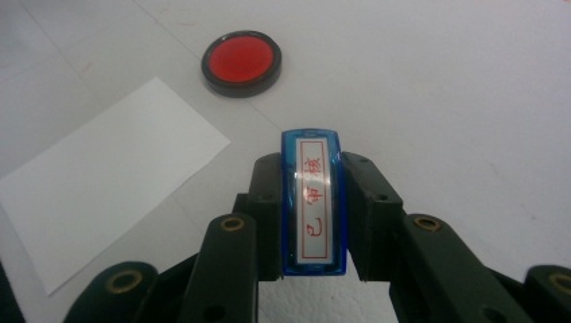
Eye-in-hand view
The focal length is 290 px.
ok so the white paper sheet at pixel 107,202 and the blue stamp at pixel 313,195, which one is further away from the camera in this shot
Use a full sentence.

Looking at the white paper sheet at pixel 107,202 and the blue stamp at pixel 313,195, the one further back is the white paper sheet.

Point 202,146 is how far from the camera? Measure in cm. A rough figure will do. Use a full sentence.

The range from the camera to point 202,146 is 23 cm.

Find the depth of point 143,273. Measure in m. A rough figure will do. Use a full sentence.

The camera sees point 143,273 at a depth of 0.06 m.

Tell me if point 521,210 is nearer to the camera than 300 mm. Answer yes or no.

Yes

